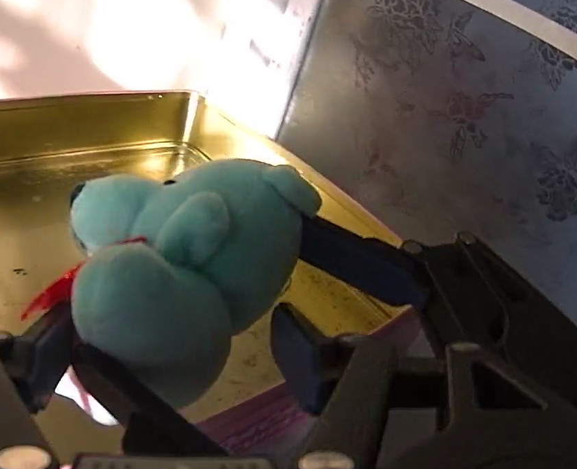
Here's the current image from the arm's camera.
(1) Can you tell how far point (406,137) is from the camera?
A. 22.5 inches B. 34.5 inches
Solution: A
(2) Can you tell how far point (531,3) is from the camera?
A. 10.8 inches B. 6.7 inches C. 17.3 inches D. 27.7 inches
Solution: C
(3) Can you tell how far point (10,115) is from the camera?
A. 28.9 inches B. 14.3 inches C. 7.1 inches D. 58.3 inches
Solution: B
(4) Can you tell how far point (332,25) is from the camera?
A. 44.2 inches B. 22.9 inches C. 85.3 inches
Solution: B
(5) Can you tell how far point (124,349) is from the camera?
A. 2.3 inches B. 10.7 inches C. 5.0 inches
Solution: C
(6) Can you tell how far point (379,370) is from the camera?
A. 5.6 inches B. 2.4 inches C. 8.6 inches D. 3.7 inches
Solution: D
